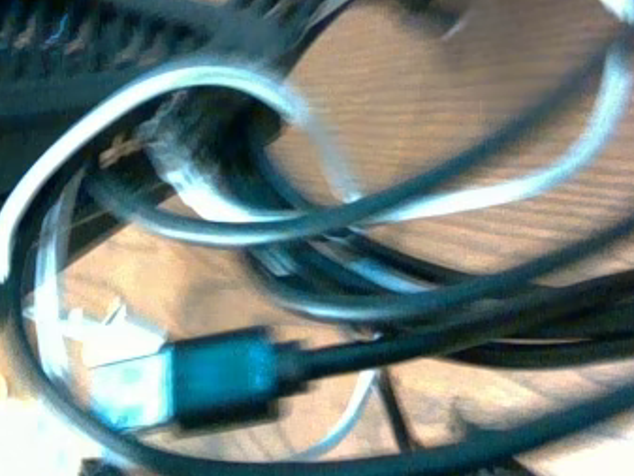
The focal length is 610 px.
sensor-to-spot at pixel (347, 157) distance (mm): 277
measured depth of the spot at pixel (143, 194) (mm): 111
real distance the spot at pixel (403, 128) to the spot at pixel (76, 238) (mm): 161
closer to camera (the spot at pixel (76, 238) vs the spot at pixel (591, 209)): spot at pixel (76, 238)
